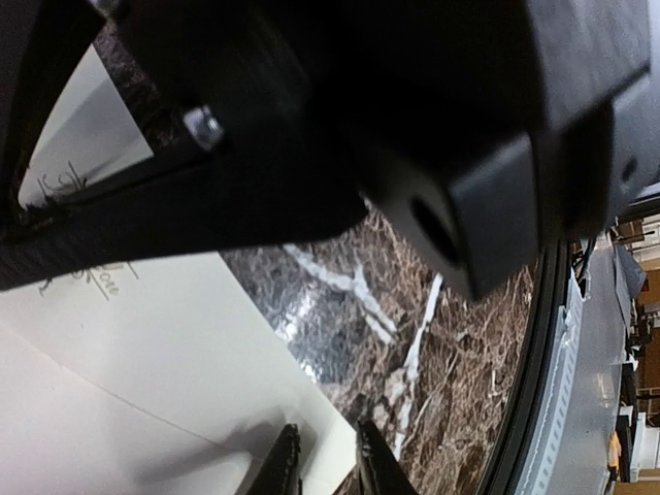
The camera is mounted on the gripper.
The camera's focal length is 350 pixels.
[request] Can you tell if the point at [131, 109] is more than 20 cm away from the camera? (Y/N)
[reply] N
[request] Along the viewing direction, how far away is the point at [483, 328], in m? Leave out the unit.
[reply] 0.172
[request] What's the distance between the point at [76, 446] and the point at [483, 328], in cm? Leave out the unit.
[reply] 18.2
